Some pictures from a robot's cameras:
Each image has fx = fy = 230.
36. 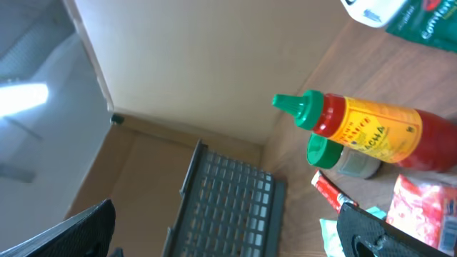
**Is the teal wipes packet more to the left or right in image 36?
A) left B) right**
B) right

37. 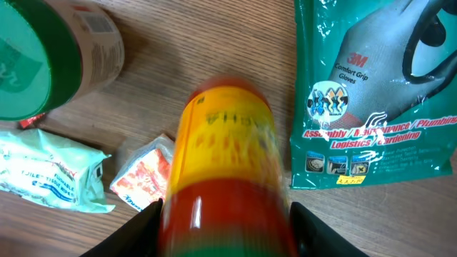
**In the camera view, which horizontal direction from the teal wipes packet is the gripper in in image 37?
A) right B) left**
A) right

